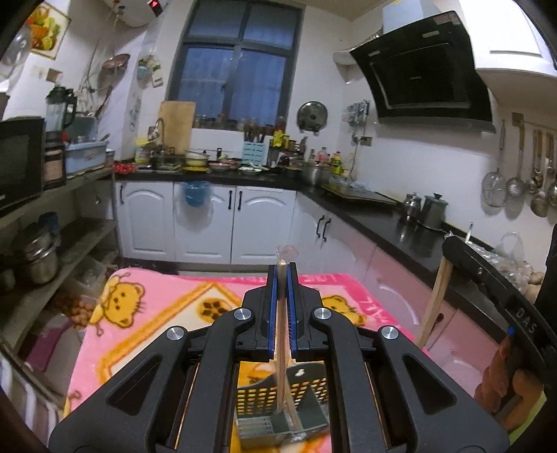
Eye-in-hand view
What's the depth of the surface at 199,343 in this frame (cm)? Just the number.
6.7
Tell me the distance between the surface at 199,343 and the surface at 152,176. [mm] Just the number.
1382
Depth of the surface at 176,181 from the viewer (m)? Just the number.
1.222
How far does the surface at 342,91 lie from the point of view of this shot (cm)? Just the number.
178.7
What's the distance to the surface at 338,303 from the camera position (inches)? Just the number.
22.9
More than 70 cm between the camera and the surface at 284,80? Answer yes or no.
Yes.
